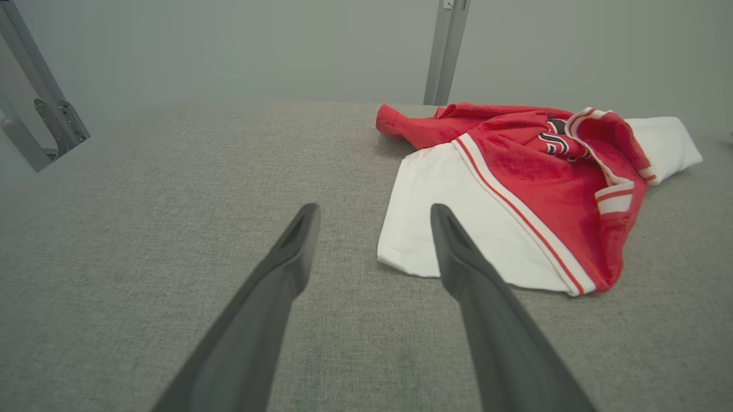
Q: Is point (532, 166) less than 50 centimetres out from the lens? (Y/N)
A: Y.
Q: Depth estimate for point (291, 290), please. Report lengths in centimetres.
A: It's 7.8 centimetres away.
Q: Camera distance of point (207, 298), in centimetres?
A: Estimated at 16.7 centimetres.
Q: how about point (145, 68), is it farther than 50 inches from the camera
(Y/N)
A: N.
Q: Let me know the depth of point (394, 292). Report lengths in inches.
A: Roughly 6.9 inches.
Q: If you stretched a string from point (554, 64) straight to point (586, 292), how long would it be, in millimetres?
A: approx 734 millimetres
